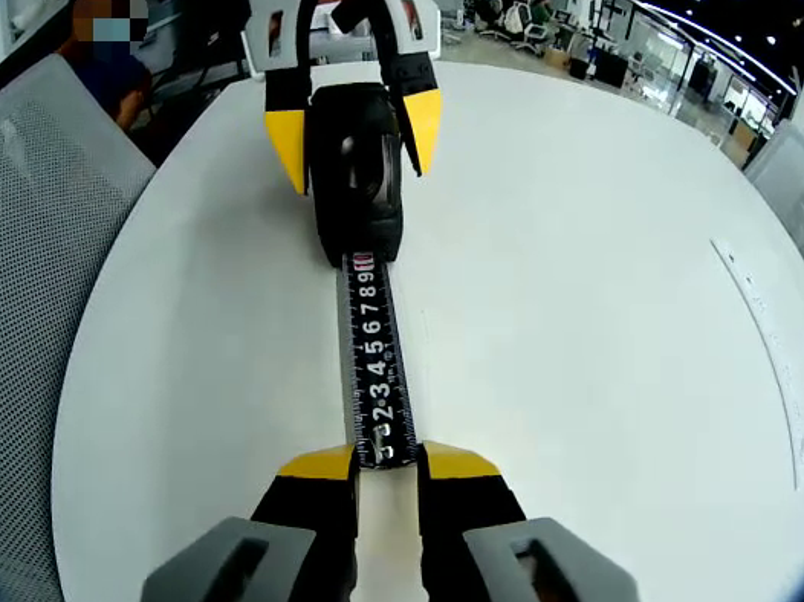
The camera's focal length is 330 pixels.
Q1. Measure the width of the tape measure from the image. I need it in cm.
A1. around 2cm

